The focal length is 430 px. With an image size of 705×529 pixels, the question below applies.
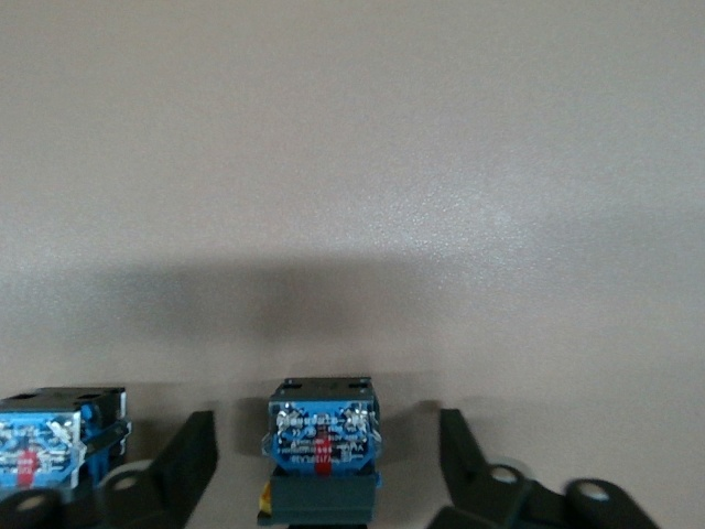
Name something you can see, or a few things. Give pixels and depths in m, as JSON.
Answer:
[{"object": "twin", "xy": [44, 445], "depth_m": 0.137}]

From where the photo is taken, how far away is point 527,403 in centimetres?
15.8

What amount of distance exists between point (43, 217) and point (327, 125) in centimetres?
11.3

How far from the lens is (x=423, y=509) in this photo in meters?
0.159

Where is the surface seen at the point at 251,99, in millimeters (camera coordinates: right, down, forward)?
(-39, -62, 159)

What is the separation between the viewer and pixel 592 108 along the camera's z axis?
157mm

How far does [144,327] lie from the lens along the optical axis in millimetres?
160

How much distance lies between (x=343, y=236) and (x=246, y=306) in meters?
0.045

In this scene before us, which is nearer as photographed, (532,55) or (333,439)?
(333,439)

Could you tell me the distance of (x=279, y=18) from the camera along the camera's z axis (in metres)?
0.159

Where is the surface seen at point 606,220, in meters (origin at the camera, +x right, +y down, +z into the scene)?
(0.093, -0.017, 0.158)

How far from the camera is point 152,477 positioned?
114mm

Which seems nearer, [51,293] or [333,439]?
[333,439]

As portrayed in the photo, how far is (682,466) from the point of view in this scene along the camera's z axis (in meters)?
0.158

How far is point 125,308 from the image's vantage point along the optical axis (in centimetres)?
16.0

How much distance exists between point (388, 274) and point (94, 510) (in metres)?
0.109

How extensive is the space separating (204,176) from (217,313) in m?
0.052
